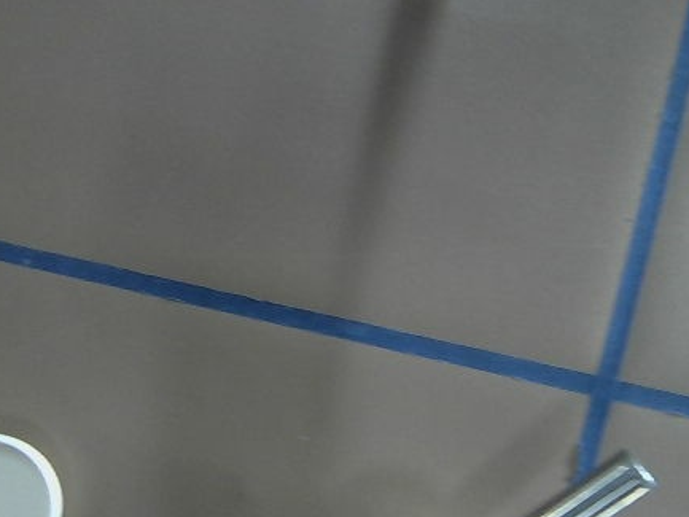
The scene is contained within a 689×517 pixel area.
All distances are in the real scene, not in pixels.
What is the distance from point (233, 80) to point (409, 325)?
5.82 inches

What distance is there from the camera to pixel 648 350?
0.35 meters

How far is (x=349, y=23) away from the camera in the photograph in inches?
14.14

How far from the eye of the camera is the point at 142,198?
36.4 cm

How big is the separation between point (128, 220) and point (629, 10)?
0.860 feet

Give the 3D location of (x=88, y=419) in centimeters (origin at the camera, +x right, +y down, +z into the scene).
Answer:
(-12.8, 8.0, 36.5)

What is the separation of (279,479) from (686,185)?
242 millimetres

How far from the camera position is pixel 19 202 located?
368 mm

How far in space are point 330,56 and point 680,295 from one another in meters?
0.20

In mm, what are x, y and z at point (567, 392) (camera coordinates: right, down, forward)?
(107, 64, 353)

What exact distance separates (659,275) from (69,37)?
0.31 meters

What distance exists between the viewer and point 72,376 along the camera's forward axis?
0.37 metres

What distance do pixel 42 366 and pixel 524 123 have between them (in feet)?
0.87

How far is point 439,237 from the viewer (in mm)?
356

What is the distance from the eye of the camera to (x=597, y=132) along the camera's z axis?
0.35 metres

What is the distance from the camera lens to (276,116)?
36.1 cm

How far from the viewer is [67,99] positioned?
0.37 meters

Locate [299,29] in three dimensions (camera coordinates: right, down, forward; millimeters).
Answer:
(-22, -112, 360)
